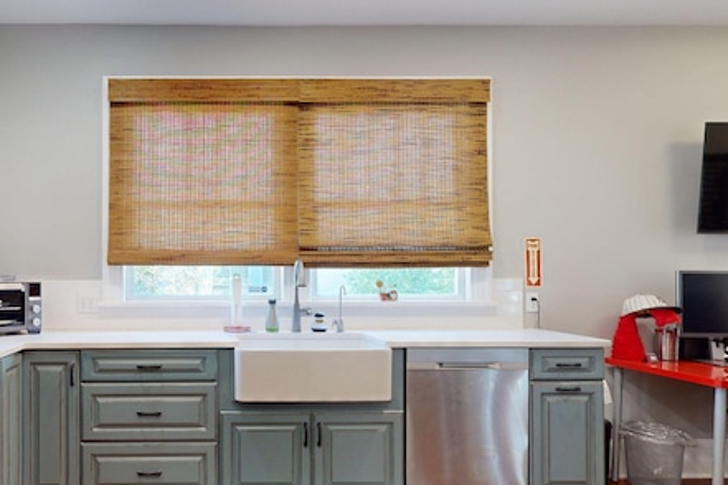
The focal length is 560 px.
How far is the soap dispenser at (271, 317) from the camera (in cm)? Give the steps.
Edge pixels: (272, 298), (272, 333)
True size ~ 19.6 cm
Size in pixels = 333 - 298 = 35 px
Depth = focal length * true size / size in pixels = 560 * 19.6 / 35 = 313.6 cm
